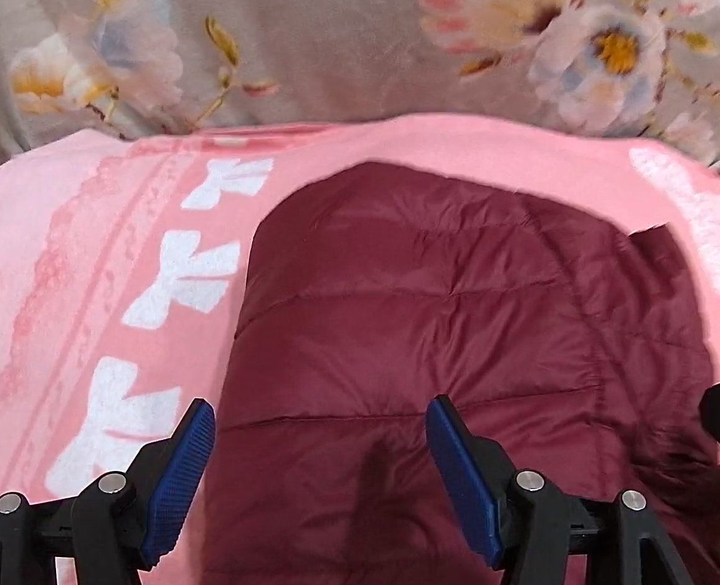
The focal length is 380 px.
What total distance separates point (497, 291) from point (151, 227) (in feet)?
1.095

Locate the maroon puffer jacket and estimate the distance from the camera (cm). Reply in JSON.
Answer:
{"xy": [406, 364], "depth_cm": 16.3}

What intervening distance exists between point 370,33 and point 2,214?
47.5 cm

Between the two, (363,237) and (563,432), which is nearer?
(563,432)

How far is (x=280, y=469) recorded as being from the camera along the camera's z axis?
13.8 centimetres

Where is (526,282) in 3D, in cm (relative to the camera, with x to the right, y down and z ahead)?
(8.4, -0.6, 18.1)

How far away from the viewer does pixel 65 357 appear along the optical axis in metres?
0.256

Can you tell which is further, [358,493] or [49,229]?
[49,229]

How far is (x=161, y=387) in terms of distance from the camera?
241 mm

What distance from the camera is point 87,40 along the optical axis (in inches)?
11.95

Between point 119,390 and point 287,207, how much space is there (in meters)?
0.182

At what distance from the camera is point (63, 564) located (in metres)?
0.138

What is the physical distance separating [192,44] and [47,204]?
0.809 feet

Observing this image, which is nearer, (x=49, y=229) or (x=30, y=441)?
(x=30, y=441)

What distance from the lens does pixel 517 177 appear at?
1.188ft

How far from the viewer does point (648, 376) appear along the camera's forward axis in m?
0.149

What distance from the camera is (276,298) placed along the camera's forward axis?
19.5cm

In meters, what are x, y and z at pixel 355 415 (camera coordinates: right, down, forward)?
(-0.001, 0.050, 0.152)
